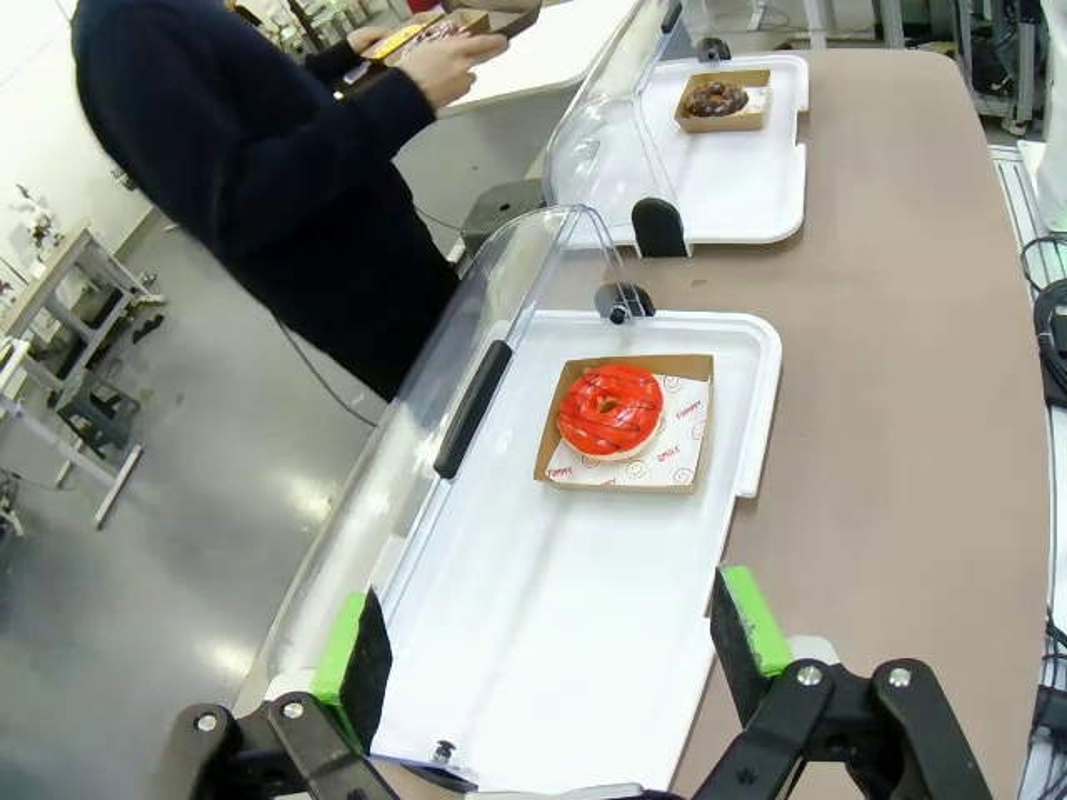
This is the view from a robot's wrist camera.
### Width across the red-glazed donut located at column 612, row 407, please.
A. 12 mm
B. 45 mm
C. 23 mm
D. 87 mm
D

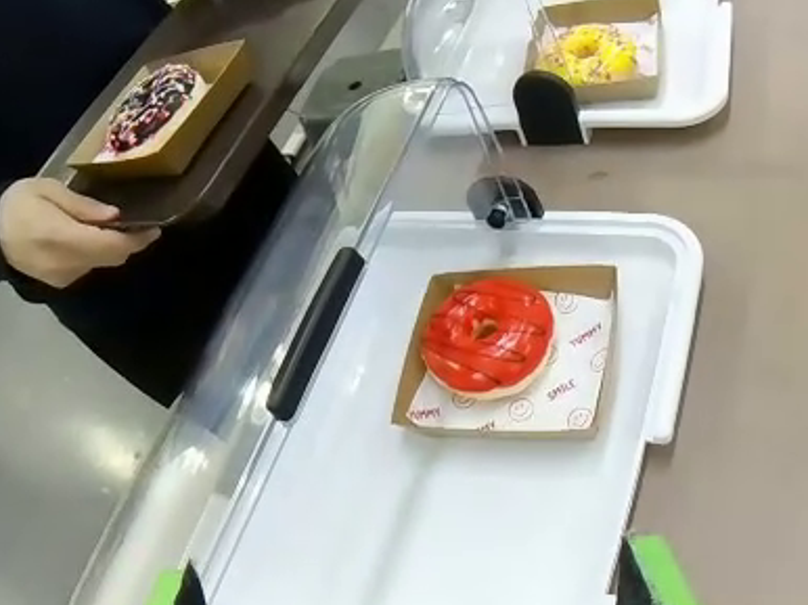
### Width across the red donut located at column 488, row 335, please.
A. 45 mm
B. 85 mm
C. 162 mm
B

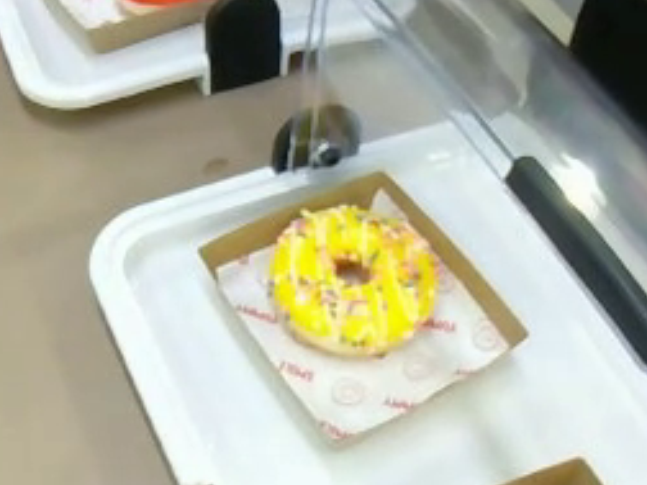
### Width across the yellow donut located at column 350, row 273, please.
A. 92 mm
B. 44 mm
A

